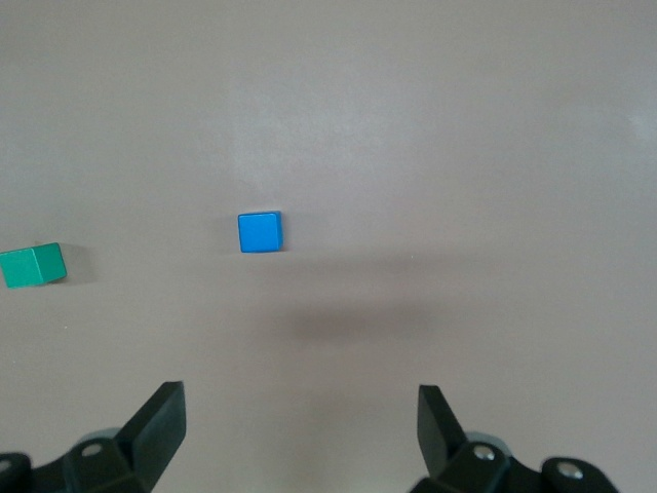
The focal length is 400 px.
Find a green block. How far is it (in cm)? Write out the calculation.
Location: (35, 266)
Opposite edges: (29, 247), (36, 284)
Size in pixels = √((36 - 29)² + (284 - 247)²) = 38 px
Physical size ≈ 5.0 cm
Distance = focal length · physical size / size in pixels = 400 · 5.0 / 38 = 52.6 cm
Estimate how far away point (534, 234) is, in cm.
55.6
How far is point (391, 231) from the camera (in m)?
0.56
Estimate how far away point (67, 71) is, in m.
0.53
